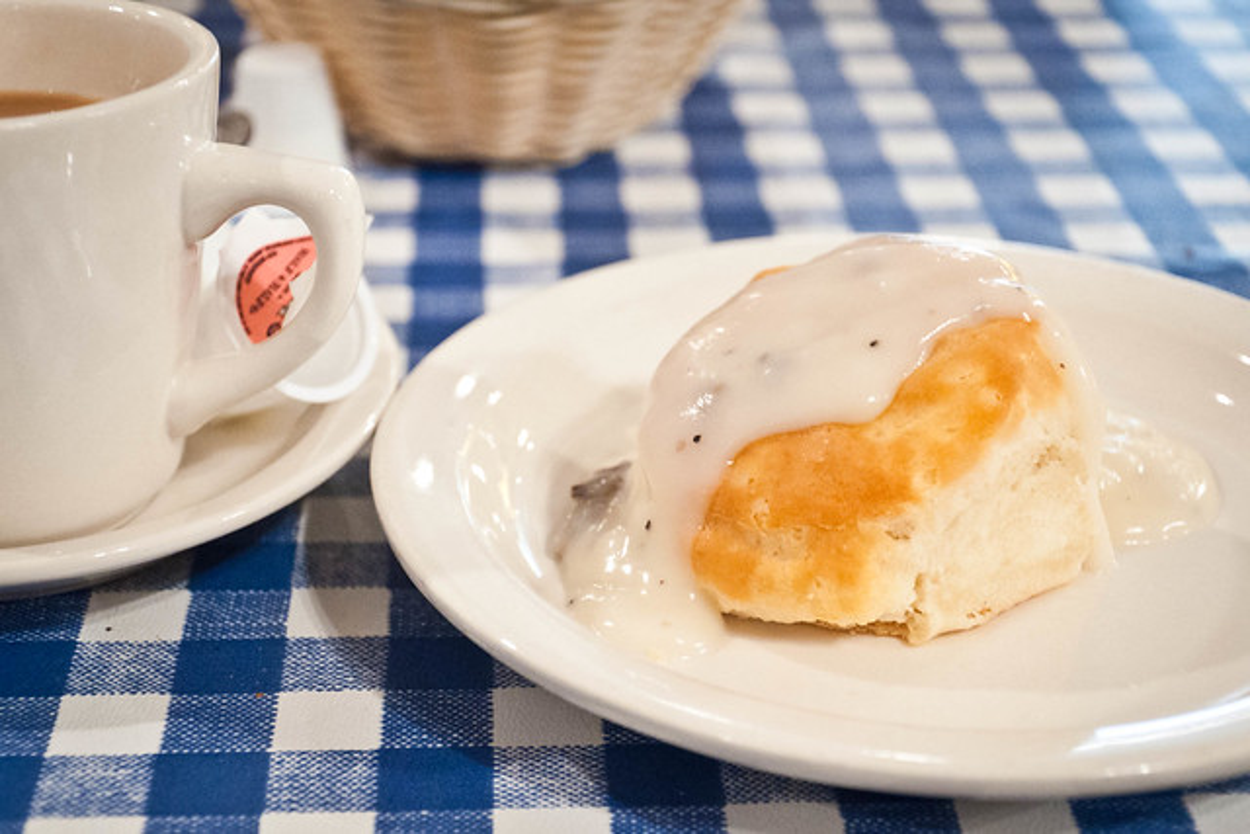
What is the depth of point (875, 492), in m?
0.483
